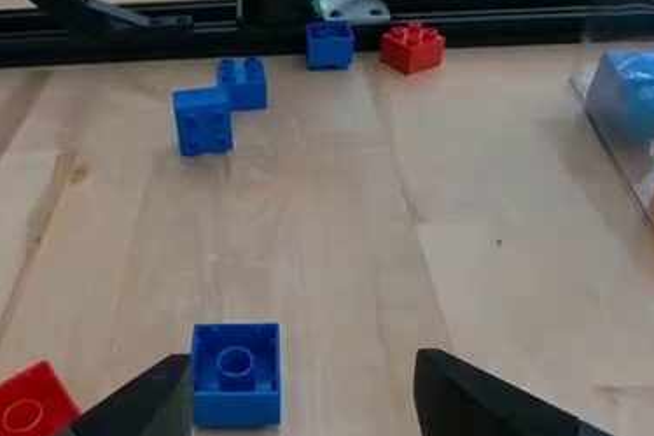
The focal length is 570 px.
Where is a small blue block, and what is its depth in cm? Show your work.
Position in the image: (329, 49)
Opposite edges: (306, 45), (354, 45)
Apparent size = 354 - 306 = 48 px
True size ≈ 3.4 cm
Depth = focal length * true size / apparent size = 570 * 3.4 / 48 = 40.4 cm
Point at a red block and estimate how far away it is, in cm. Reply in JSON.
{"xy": [23, 412], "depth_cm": 19.1}
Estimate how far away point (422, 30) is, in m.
0.408
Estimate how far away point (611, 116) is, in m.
0.328
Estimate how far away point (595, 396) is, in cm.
20.7
